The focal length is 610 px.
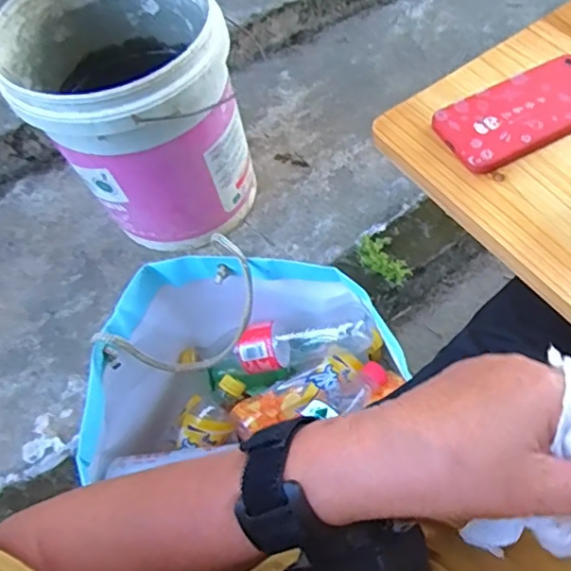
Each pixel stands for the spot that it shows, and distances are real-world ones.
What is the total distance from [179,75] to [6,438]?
601 millimetres

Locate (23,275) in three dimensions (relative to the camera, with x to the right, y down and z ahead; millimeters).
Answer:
(-443, -14, 1164)

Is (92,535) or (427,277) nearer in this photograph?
(92,535)

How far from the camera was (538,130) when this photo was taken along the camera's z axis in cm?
43.6

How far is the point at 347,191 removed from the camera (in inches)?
44.57

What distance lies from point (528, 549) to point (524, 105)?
32.1cm

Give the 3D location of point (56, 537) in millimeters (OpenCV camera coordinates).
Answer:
(-100, 114, 293)

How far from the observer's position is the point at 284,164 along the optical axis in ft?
3.903

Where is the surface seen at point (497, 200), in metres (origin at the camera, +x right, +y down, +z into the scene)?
(0.153, -0.060, 0.417)

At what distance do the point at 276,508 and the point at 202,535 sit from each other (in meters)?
0.041

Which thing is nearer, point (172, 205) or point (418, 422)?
point (418, 422)

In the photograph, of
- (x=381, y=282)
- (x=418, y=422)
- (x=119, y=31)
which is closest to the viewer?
(x=418, y=422)

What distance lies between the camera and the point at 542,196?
414 millimetres

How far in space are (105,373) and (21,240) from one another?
0.600 meters

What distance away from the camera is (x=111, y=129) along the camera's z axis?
0.849 m

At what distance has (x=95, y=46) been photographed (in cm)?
107.1

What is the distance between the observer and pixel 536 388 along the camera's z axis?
0.790 ft

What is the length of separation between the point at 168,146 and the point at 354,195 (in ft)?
1.176

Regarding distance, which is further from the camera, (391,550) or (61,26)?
(61,26)

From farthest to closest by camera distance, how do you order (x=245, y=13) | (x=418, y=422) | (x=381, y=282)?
(x=245, y=13) > (x=381, y=282) > (x=418, y=422)

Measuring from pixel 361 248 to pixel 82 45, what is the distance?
547 mm

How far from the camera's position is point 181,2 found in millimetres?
990

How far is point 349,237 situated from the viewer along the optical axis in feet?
3.498
